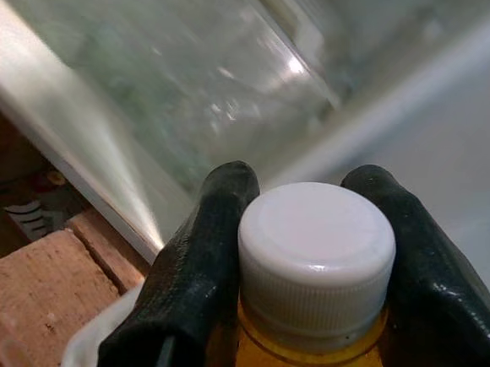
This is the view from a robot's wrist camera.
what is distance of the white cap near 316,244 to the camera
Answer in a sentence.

The distance between the lens and the white cap near 316,244 is 0.059 metres.

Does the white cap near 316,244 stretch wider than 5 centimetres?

no

